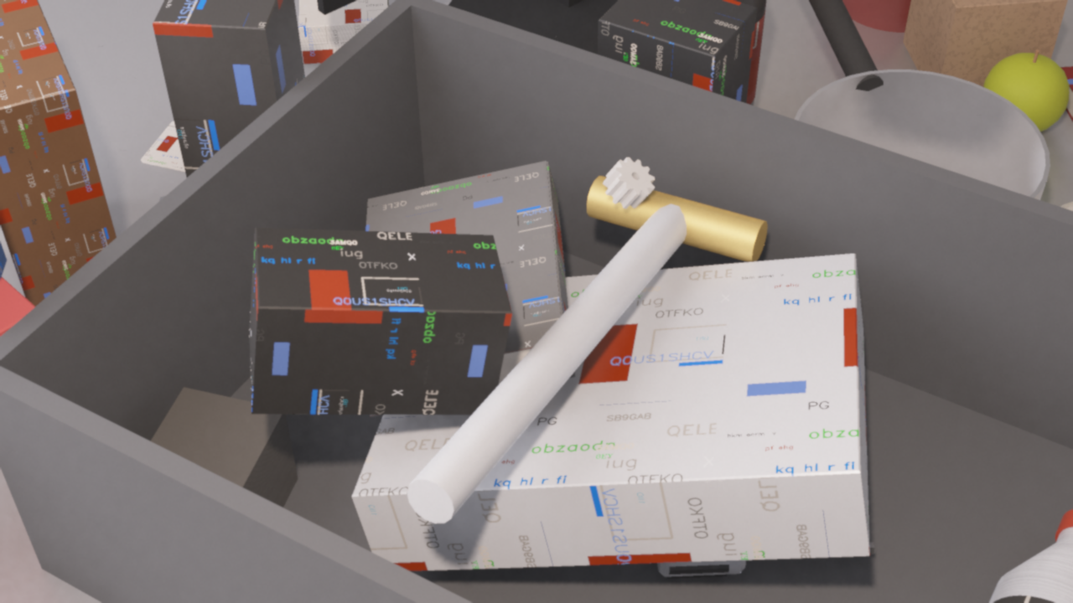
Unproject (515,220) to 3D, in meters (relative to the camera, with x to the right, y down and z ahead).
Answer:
(-0.013, -0.050, 0.909)

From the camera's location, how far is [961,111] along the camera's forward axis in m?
1.052

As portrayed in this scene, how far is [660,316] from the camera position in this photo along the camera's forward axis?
866mm

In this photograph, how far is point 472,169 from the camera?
1047 mm

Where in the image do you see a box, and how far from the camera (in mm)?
(375,322), 732 mm

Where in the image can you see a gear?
(629, 182)

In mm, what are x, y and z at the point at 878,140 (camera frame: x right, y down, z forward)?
(252, -119, 1088)

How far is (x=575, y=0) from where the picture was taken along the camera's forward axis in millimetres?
1261

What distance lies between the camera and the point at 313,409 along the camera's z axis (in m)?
0.762

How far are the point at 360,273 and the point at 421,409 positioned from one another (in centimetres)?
8.2

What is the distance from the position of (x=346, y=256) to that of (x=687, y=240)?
0.797ft

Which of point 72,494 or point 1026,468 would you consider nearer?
point 72,494

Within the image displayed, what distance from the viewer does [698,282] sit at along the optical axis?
2.910 ft

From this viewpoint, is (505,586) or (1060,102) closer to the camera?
(505,586)

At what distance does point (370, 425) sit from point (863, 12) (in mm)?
591

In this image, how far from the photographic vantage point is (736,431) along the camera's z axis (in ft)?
2.511

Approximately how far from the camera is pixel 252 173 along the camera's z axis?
2.904ft

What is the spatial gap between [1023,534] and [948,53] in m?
0.428

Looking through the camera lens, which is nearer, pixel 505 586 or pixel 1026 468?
pixel 505 586
